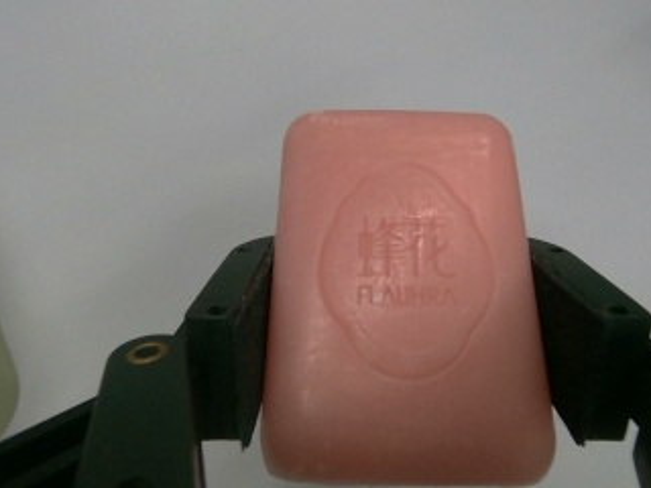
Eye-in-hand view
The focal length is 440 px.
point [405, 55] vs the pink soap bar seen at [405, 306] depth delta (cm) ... 16.7
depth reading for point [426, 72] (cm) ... 23.9
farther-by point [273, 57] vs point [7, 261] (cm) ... 5.5
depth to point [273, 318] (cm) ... 8.2
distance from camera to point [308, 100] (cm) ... 22.7
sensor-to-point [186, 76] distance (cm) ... 23.2
